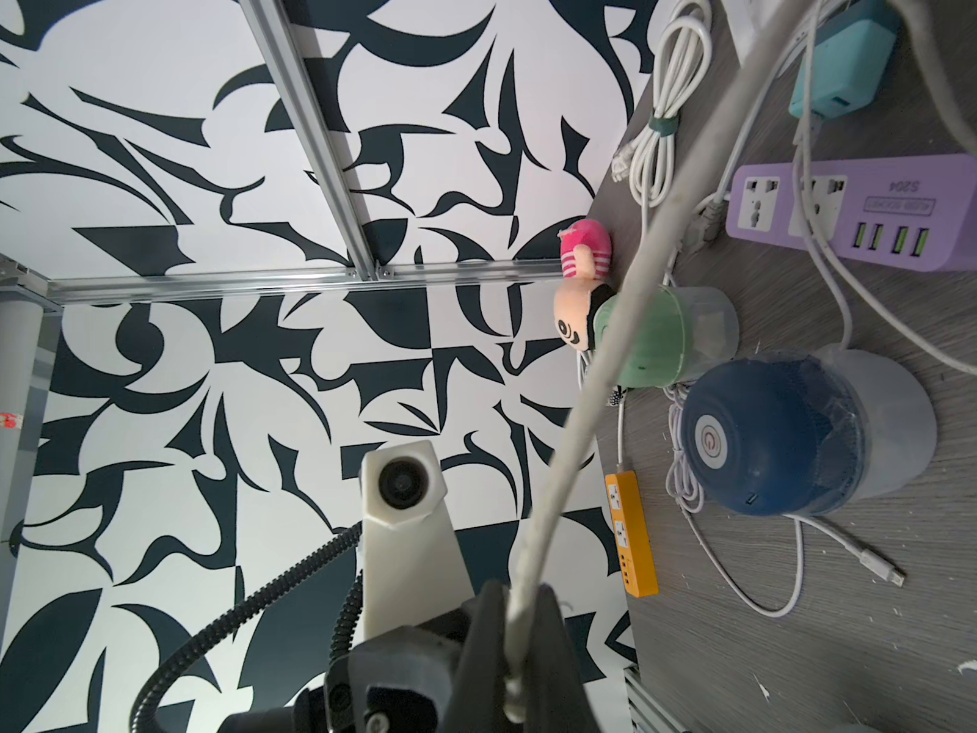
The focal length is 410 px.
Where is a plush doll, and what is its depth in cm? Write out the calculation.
Location: (585, 245)
Edge pixels: (562, 283), (610, 286)
Apparent size = sqrt((610 - 562)^2 + (286 - 283)^2) = 48 px
True size ≈ 6.9 cm
Distance = focal length * true size / apparent size = 410 * 6.9 / 48 = 58.9 cm
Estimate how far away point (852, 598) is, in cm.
29.1
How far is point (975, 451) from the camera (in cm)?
21.4
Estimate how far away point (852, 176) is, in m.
0.232
